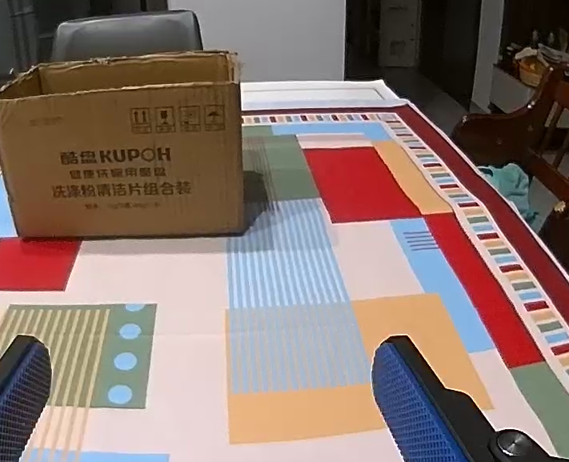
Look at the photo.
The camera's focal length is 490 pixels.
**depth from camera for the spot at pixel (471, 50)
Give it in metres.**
Approximately 2.804 m

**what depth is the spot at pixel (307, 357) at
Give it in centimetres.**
Approximately 35.6 cm

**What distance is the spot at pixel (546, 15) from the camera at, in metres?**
Approximately 2.300 m

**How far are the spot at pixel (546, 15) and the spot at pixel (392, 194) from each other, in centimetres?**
Approximately 249.5 cm

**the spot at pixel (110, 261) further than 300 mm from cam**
Yes

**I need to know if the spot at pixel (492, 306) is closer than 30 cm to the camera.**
No

